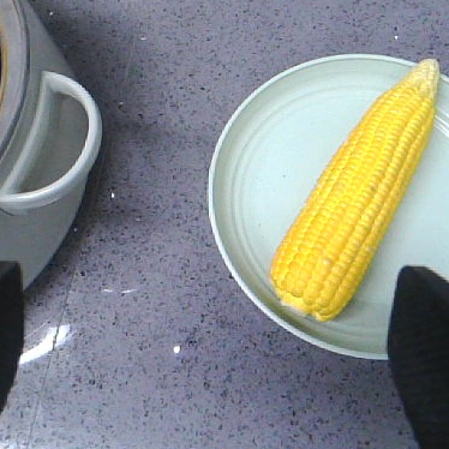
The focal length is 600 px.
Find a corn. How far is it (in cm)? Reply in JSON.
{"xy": [325, 252], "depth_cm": 33.7}
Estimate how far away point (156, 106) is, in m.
0.44
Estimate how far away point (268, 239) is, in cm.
38.5
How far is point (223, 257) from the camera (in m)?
0.36
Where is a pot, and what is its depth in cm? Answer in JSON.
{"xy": [9, 210], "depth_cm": 28.8}
